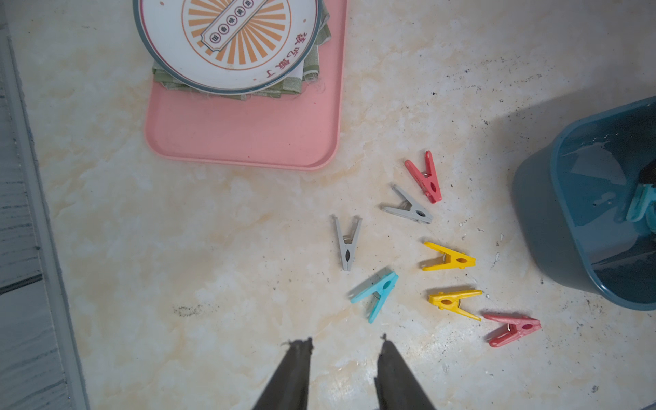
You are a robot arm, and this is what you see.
The axial distance from the jaws to the teal-blue clothespin at <383, 286> is 13 cm.
Measured left/right from the fingertips, the teal-blue clothespin at <383, 286> sits 5 cm to the right.
Lining my fingers up with the red clothespin at <427, 180> takes a sideways move of 10 cm to the right.
Aiming the tool tip at the pink tray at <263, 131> without moving forward requires 8 cm to the left and 5 cm up.
The camera is separated from the pink tray by 27 cm.
